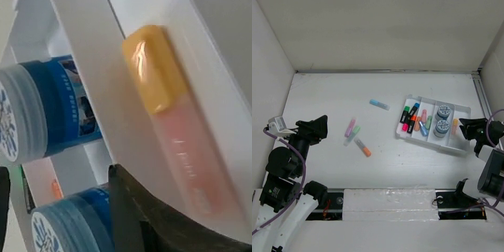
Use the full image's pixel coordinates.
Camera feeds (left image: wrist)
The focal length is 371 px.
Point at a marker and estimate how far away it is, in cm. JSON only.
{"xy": [177, 118], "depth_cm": 19.2}
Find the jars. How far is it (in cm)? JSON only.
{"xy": [37, 118], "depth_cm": 21.4}
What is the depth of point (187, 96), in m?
0.183
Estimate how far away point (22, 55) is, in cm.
30.8
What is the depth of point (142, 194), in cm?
10.6
